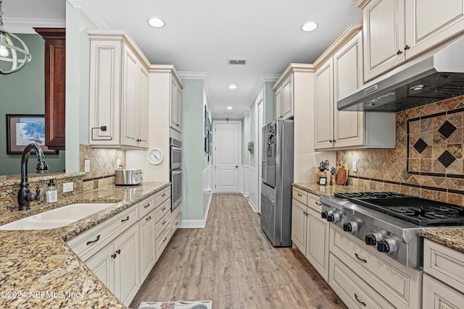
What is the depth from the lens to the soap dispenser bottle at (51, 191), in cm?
171.3
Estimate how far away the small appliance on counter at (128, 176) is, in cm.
271.7
